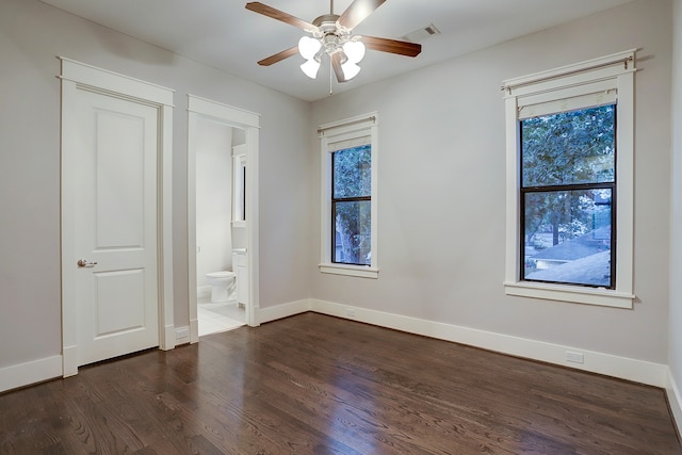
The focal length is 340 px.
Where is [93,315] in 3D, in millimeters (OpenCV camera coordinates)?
(-2215, 791, 3078)

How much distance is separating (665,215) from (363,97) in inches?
129

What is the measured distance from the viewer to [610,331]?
2.86m

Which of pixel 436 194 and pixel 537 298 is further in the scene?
pixel 436 194

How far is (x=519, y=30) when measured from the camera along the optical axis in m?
3.17

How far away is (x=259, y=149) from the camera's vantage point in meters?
4.40

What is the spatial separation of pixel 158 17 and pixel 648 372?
16.3 feet

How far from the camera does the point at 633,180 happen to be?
275cm

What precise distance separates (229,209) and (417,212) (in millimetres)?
3773

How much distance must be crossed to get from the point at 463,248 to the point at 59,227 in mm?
3710

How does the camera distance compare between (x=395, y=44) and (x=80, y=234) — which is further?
(x=80, y=234)

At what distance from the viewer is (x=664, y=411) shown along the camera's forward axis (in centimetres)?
233

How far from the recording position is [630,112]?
276cm

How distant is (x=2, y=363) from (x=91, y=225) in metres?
1.19

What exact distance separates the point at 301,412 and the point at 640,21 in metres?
3.93

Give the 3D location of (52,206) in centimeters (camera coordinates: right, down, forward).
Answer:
(-235, -17, 281)

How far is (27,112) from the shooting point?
268 cm

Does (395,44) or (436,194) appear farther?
(436,194)

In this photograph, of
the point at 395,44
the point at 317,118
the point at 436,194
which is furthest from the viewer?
the point at 317,118

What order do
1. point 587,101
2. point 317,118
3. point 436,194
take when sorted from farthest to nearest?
point 317,118
point 436,194
point 587,101

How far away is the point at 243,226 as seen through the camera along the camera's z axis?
6129 millimetres

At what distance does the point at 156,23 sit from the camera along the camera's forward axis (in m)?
3.05

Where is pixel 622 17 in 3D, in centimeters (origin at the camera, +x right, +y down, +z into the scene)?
(229, -170, 279)
